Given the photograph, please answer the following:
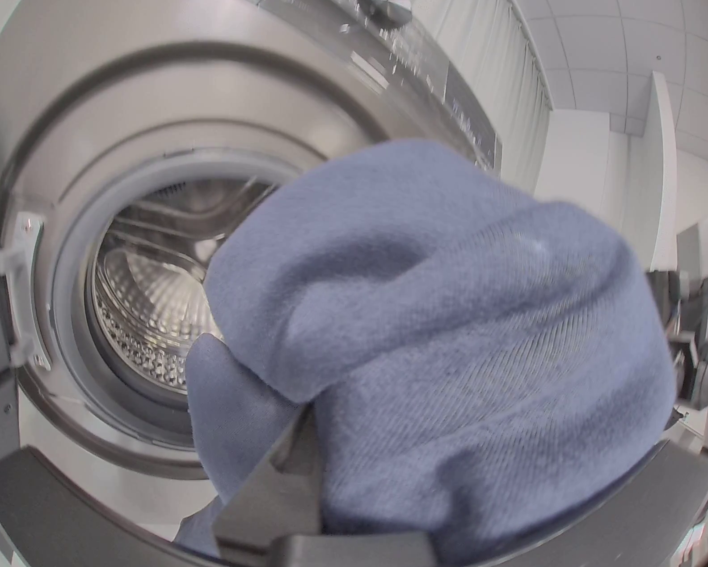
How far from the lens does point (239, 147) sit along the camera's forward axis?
0.132 meters

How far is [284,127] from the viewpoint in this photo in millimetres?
148

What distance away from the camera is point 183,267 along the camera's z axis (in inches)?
15.05

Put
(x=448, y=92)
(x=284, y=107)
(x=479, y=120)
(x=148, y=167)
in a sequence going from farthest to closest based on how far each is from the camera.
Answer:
(x=479, y=120) → (x=448, y=92) → (x=284, y=107) → (x=148, y=167)

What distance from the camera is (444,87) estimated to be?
191 mm

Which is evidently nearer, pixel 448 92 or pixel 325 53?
pixel 325 53

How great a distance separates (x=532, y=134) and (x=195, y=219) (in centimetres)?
245.7

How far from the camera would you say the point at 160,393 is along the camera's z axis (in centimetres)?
21.9

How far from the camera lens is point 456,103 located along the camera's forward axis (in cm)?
20.7

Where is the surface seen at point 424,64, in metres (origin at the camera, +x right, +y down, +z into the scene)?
(0.073, -0.212, 0.166)

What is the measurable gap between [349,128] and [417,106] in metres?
0.080

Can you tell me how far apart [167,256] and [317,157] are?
376mm

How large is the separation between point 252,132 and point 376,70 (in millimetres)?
120

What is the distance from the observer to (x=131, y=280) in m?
0.330

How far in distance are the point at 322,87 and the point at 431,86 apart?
0.383 ft

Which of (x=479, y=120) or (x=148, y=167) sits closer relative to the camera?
(x=148, y=167)

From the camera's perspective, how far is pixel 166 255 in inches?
14.10

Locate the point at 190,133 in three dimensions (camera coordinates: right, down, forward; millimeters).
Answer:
(-107, -96, 112)

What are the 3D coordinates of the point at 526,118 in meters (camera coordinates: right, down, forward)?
(1.440, -1.302, 1.359)

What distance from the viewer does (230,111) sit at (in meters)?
0.123

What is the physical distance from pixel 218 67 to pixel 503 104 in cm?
185.2

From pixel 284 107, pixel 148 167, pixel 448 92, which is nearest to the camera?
pixel 148 167
